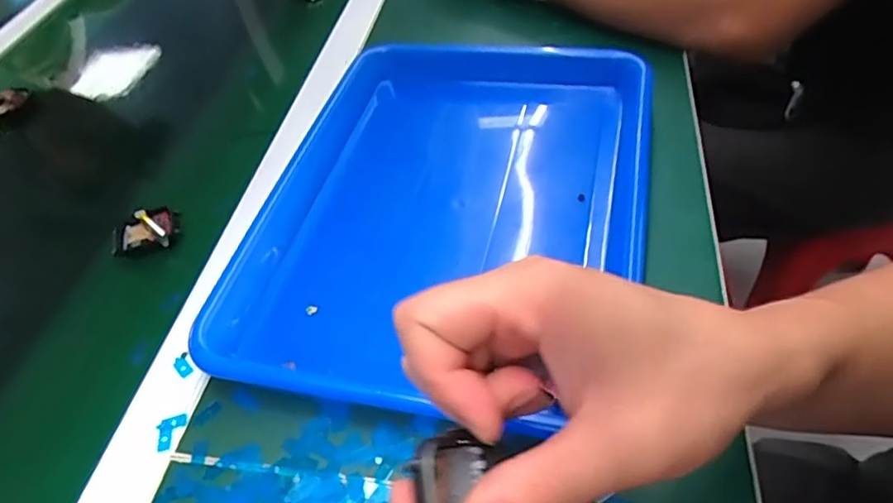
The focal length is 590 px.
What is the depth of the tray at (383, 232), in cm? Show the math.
Opposite edges: (220, 278), (644, 275)
Real size: about 29.8 cm
Size in the image = sqrt((644 - 220)^2 + (278 - 275)^2) = 424 px
Depth = focal length * real size / size in the image = 590 * 29.8 / 424 = 41.5 cm
